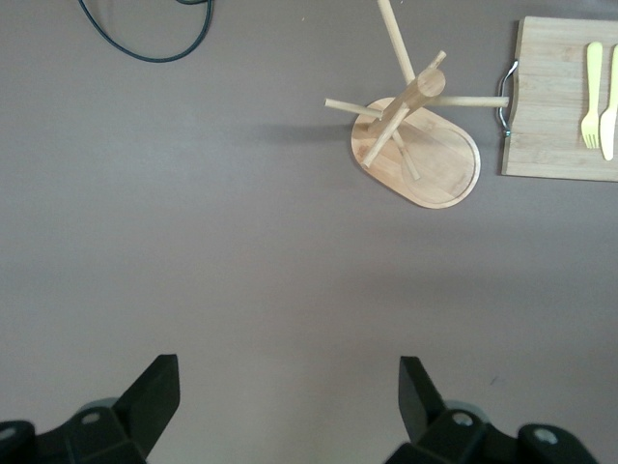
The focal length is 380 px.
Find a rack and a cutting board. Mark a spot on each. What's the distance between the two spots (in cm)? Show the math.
Rack: at (416, 144), depth ≈ 59.8 cm
Cutting board: at (566, 96), depth ≈ 58.1 cm
Gap in the image plane ≈ 24.2 cm
Depth gap = 59.8 - 58.1 = 1.7 cm
Straight-line distance = √(gap in the image plane² + depth gap²) = √(24.2² + 1.7²) = 24.3 cm
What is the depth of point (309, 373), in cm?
65.7
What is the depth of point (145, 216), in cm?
61.9
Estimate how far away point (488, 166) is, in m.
0.611
